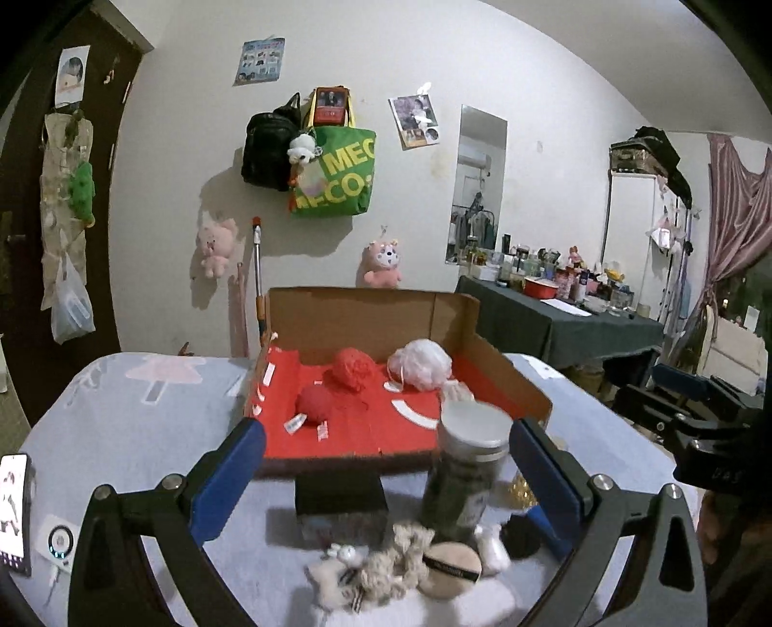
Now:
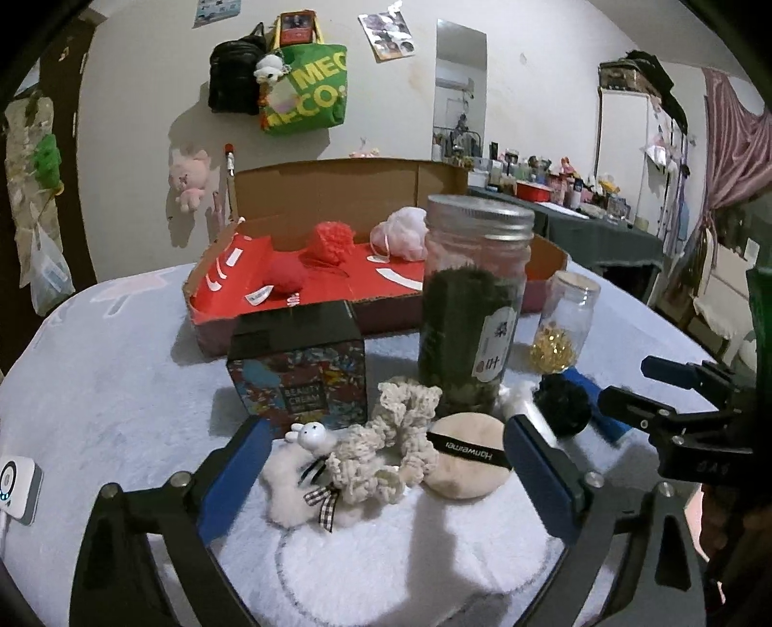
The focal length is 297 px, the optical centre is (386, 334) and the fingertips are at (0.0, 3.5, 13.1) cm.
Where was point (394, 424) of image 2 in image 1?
[402, 552]
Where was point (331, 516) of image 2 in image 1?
[359, 604]
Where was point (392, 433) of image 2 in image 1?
[400, 557]
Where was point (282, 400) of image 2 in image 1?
[328, 533]
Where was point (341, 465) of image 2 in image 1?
[368, 578]
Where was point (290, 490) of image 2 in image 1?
[332, 588]
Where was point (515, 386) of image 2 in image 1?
[487, 526]
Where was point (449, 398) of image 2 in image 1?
[440, 533]
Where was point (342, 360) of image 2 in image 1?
[372, 516]
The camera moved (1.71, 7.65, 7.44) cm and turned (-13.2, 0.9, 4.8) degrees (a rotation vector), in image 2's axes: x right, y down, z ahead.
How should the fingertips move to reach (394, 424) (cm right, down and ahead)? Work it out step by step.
Same point in image 1: (402, 552)
Lens distortion: too large to triangulate
Estimated depth ~ 14.6 cm
Right of the camera ~ 0.4 cm
Down from the camera ~ 4.6 cm
Offset = (right, down, depth) - fingertips = (0.4, 4.6, 14.6) - (0.0, 3.5, 13.1) = (0.4, 1.1, 1.5) cm
Between the fingers? maybe
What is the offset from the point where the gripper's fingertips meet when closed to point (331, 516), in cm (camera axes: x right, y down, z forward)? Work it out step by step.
Same point in image 1: (359, 604)
Lens distortion: too large to triangulate
Estimated depth ~ 11.4 cm
Right of the camera ~ -2.5 cm
Down from the camera ~ 8.2 cm
Offset = (right, down, depth) - fingertips = (-2.5, 8.2, 11.4) - (0.0, 3.5, 13.1) = (-2.5, 4.7, -1.7) cm
Between the fingers? no
